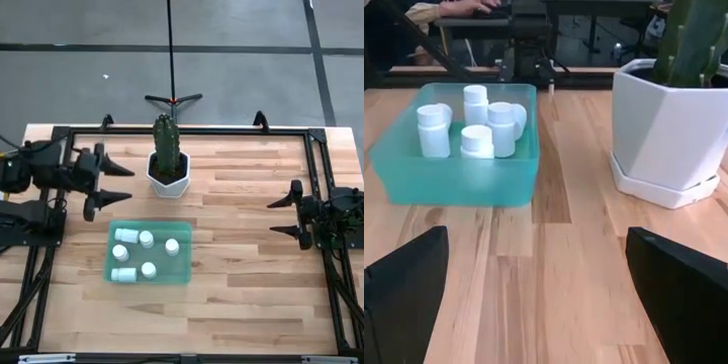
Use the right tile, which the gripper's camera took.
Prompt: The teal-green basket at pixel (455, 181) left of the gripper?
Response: Yes

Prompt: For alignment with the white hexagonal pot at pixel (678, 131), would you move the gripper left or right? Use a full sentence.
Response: The lateral correction needed for the white hexagonal pot at pixel (678, 131) is to the right.

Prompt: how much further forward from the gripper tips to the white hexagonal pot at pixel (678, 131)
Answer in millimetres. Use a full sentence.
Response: Ignoring sideways offset, the white hexagonal pot at pixel (678, 131) is ahead of the fingertips along the tool axis by 229 millimetres.

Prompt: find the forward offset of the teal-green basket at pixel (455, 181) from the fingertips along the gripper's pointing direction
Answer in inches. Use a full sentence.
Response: Only counting the approach direction, the teal-green basket at pixel (455, 181) is forward of the fingertip plane by 9.5 inches.

